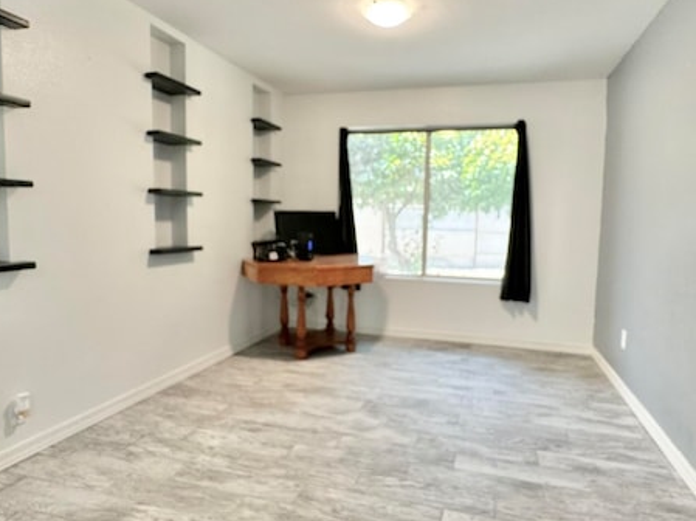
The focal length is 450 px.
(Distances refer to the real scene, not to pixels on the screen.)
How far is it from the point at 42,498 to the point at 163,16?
2.55 meters

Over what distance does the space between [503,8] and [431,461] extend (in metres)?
2.40

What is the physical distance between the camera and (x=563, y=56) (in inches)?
123

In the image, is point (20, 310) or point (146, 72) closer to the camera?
point (20, 310)

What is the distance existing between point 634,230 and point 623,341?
0.74 metres

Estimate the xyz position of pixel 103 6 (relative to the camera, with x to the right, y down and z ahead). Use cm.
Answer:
(-127, -133, 242)

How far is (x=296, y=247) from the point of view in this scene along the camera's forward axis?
384 centimetres

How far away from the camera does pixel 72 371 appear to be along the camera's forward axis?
2.39m

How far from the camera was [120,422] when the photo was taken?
2.52 meters

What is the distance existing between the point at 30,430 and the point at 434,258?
10.4 feet

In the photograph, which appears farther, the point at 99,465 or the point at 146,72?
the point at 146,72

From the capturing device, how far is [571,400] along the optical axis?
109 inches

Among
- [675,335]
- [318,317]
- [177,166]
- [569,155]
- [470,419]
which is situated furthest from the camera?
[318,317]

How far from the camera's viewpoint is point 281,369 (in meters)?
3.38

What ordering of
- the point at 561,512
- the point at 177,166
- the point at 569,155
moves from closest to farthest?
the point at 561,512, the point at 177,166, the point at 569,155

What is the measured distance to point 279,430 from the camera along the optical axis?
7.88 feet

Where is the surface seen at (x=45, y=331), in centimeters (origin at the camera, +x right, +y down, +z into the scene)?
(-142, 33, 224)

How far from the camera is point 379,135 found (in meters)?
4.30

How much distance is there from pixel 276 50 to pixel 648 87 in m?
2.43

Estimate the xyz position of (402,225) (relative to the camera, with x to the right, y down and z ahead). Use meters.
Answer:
(0.53, -0.34, 4.30)

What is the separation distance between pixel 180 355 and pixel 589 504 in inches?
99.6

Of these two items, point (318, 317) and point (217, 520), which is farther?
point (318, 317)

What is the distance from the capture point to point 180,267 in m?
3.11
